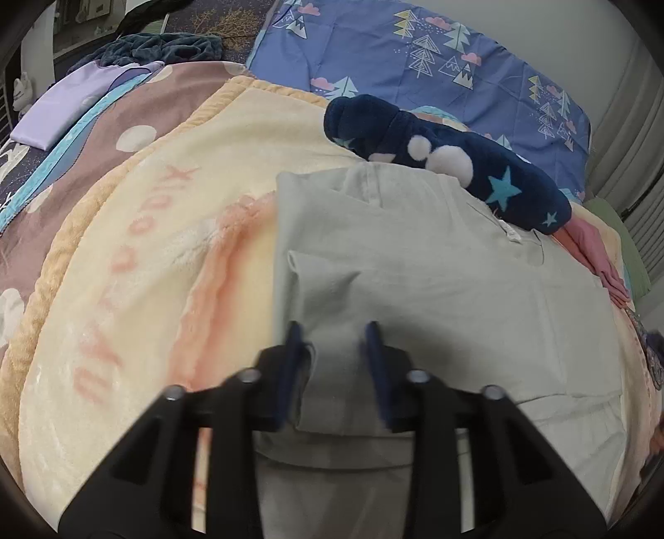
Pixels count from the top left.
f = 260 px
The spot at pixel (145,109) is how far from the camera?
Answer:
0.277m
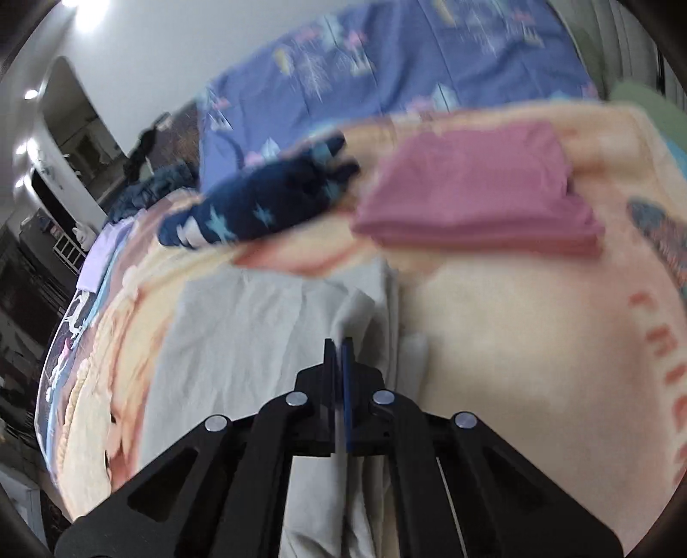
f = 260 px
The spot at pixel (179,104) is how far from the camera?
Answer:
0.959m
